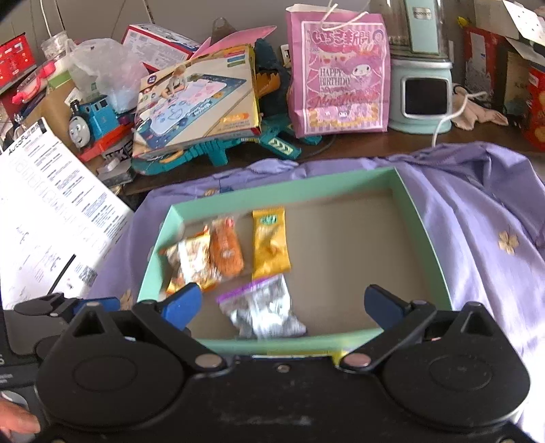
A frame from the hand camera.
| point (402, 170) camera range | 16.7 in. |
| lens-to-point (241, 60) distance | 19.0 in. |
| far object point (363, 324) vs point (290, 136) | Point (290, 136). |
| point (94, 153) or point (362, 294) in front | Point (362, 294). |
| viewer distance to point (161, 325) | 2.7 in. |
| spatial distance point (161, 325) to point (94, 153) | 28.3 in. |
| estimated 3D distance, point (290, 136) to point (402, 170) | 10.4 in. |
